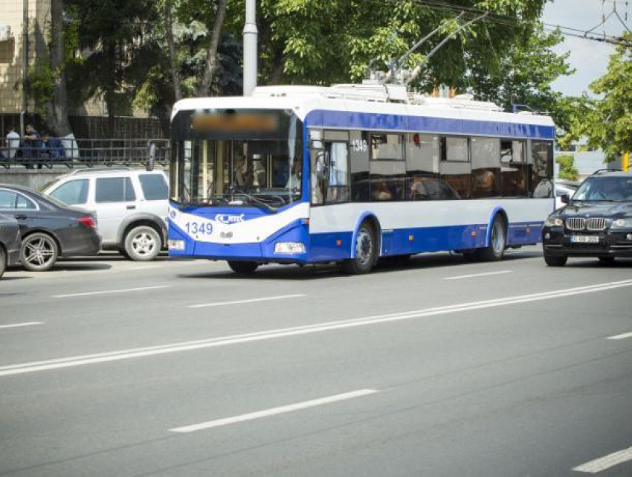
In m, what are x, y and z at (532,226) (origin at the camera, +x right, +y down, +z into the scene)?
(4.56, -0.25, 27.08)

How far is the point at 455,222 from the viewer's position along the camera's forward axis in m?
23.8

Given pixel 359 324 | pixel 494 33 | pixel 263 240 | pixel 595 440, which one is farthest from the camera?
pixel 494 33

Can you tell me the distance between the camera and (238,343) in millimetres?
11516

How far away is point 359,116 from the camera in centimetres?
2111

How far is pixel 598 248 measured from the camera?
22.2 metres

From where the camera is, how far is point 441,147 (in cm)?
2362

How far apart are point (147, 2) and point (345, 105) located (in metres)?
30.7

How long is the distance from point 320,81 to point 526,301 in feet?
85.7

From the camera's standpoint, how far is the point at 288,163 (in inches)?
764

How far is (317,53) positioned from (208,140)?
19.8 metres

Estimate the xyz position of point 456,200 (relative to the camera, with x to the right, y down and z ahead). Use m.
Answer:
(2.63, -0.71, 23.97)

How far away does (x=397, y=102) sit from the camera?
23.0 meters

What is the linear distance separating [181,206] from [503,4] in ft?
77.7

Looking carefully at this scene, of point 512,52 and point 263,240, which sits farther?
point 512,52

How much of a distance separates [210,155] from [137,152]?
82.8ft

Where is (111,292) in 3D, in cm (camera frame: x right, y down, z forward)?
(-275, 73, 1730)

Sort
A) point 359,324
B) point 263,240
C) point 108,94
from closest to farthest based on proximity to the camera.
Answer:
point 359,324
point 263,240
point 108,94

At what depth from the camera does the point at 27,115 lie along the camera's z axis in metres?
50.4

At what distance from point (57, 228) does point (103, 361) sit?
38.9ft

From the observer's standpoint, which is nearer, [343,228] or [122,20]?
[343,228]

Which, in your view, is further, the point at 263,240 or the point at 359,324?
the point at 263,240

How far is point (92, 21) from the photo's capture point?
163 feet
